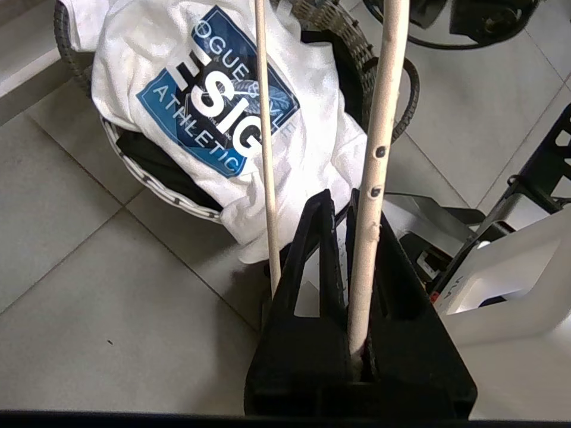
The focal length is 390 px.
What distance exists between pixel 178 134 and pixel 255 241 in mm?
150

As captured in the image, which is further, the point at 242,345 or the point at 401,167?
the point at 401,167

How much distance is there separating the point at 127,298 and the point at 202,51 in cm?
51.5

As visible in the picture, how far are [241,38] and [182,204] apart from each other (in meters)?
0.196

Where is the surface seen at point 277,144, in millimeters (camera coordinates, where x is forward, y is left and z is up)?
(457, 8, 82)

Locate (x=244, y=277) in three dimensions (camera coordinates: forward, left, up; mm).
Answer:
(813, 84, -133)

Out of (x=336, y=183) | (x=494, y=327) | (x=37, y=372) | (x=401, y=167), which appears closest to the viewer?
(x=494, y=327)

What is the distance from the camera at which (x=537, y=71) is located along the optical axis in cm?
115.9

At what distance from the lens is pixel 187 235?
784 millimetres

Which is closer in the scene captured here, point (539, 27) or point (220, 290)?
point (220, 290)

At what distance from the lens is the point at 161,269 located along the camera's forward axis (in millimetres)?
763

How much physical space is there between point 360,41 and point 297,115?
0.189 metres

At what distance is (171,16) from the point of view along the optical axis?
387 mm

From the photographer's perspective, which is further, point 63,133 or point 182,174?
point 63,133

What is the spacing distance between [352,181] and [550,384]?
0.326m

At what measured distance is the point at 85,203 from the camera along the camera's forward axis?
73.2 centimetres

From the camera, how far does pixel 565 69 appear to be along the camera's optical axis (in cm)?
120.9

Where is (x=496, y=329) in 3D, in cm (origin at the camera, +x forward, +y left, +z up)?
(26.4, -15.0, -8.1)

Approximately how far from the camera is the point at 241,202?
18.17 inches

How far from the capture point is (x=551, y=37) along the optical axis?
1.194 metres

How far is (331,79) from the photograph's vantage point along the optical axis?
500mm

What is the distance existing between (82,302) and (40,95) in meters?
0.379

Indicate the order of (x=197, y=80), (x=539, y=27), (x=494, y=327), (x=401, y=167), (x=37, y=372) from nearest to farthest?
(x=494, y=327) → (x=197, y=80) → (x=37, y=372) → (x=401, y=167) → (x=539, y=27)
